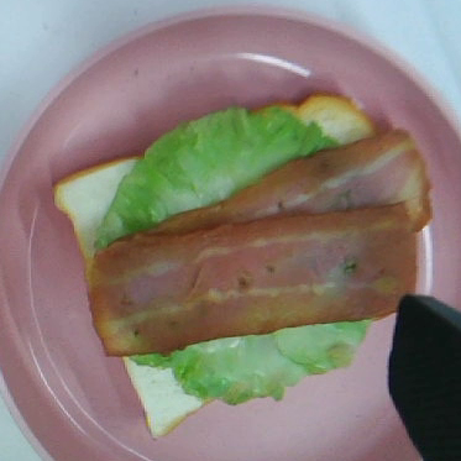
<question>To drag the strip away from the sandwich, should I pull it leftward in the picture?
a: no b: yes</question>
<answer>b</answer>
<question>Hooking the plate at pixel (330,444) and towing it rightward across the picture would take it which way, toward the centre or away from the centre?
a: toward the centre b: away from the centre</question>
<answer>b</answer>
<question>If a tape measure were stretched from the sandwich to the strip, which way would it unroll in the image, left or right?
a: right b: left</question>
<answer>b</answer>
